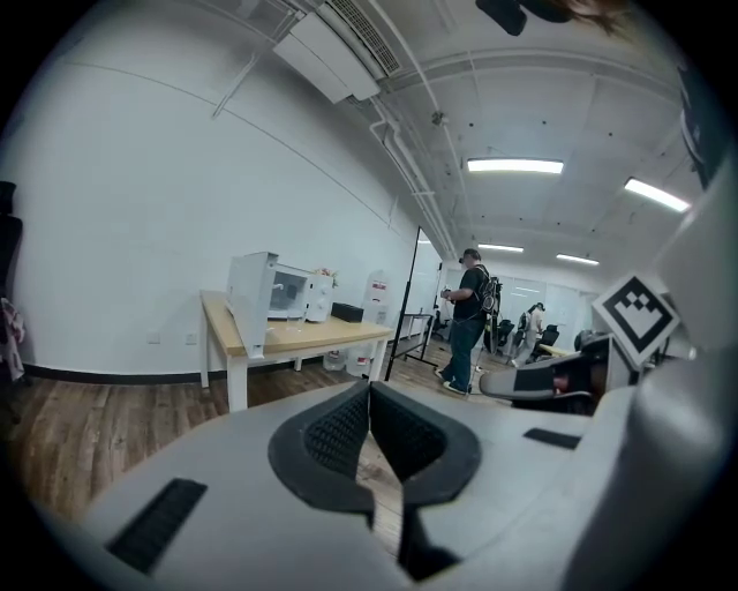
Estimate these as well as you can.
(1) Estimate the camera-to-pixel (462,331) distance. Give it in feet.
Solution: 6.0 feet
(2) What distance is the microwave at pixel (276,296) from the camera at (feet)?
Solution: 2.8 feet
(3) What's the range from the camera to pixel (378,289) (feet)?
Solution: 8.3 feet
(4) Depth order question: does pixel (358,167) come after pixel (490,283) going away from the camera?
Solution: Yes
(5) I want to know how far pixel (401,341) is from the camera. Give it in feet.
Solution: 12.9 feet
